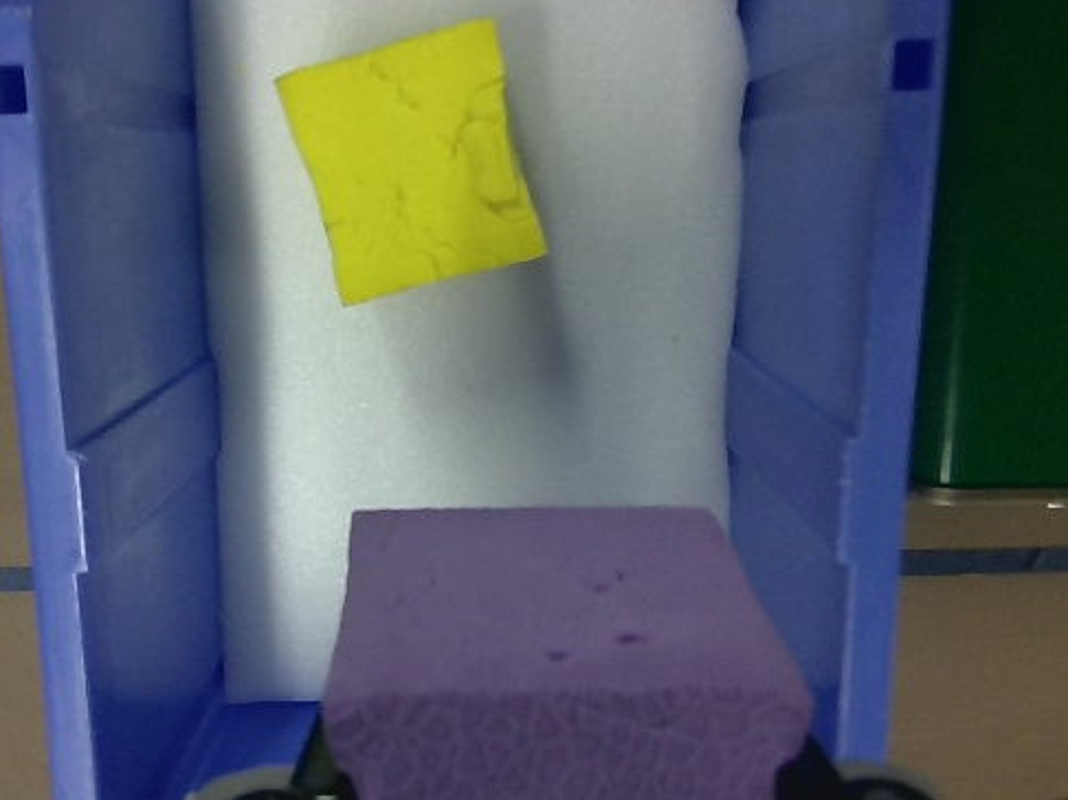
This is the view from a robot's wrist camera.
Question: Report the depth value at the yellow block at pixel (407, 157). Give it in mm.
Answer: 257 millimeters

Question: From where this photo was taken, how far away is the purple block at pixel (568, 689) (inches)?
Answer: 4.5 inches

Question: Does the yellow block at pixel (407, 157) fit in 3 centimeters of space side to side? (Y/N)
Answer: N

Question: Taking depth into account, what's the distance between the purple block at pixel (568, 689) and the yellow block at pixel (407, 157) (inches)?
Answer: 6.6 inches

